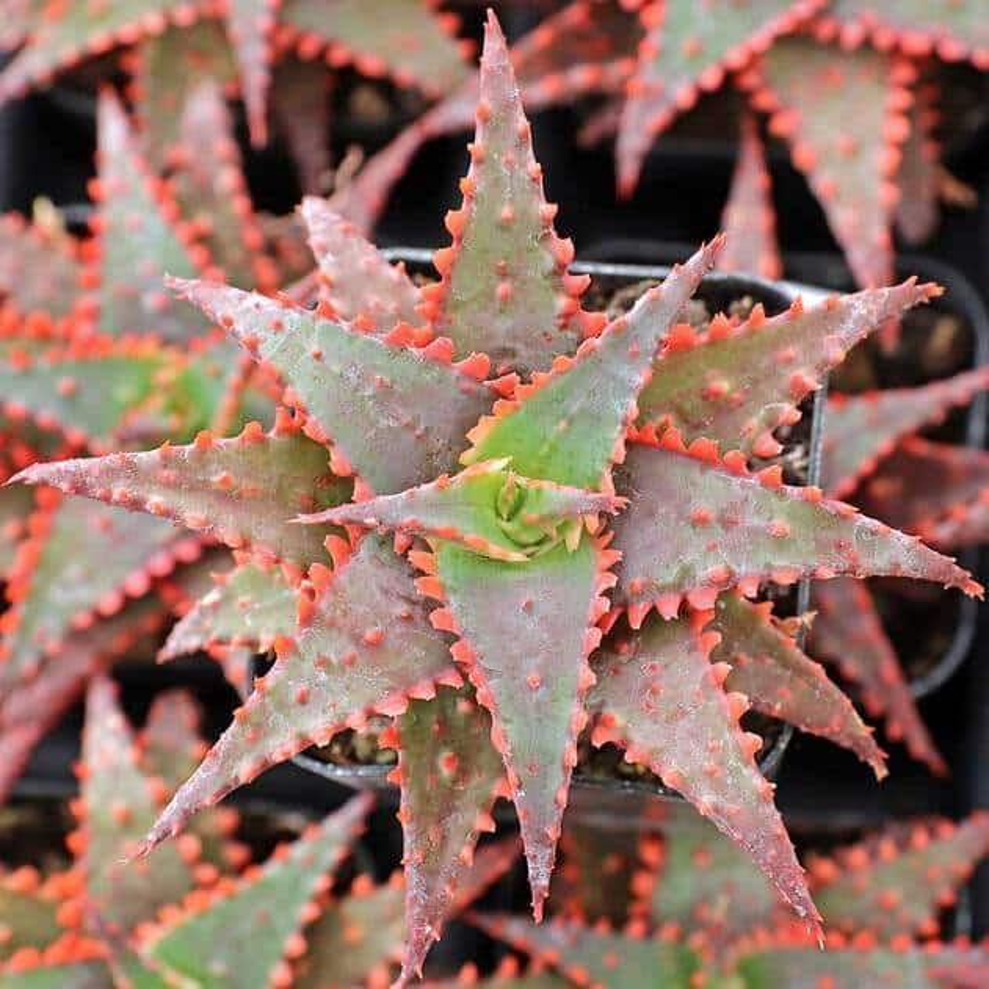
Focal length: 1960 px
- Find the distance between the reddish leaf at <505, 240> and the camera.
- roughly 21.8 centimeters
